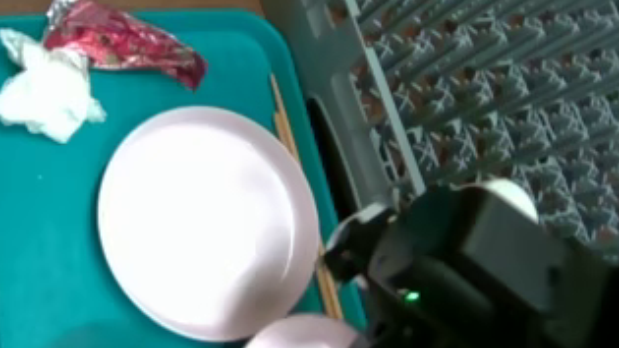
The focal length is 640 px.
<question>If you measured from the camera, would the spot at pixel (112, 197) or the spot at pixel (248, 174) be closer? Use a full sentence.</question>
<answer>In the comparison between the spot at pixel (112, 197) and the spot at pixel (248, 174), the closer to the camera is the spot at pixel (112, 197).</answer>
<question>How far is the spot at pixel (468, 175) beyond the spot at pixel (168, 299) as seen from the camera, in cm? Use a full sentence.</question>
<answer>From the viewpoint, the spot at pixel (468, 175) is farther than the spot at pixel (168, 299) by approximately 18.3 centimetres.</answer>
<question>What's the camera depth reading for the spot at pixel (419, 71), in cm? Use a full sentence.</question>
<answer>Along the camera's viewing axis, the spot at pixel (419, 71) is 64.2 centimetres out.</answer>
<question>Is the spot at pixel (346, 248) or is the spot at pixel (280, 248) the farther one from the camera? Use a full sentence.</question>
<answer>In this photo, of the spot at pixel (346, 248) and the spot at pixel (280, 248), the more distant one is the spot at pixel (280, 248).</answer>
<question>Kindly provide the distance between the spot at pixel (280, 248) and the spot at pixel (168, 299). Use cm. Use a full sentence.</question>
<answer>The straight-line distance between the spot at pixel (280, 248) and the spot at pixel (168, 299) is 10.8 centimetres.</answer>
